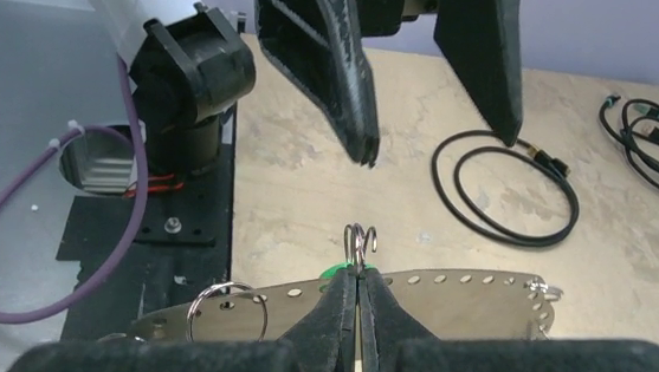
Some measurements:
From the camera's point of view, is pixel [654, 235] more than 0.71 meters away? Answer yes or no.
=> no
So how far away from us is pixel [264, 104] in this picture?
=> 0.590 meters
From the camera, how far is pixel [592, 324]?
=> 0.454 meters
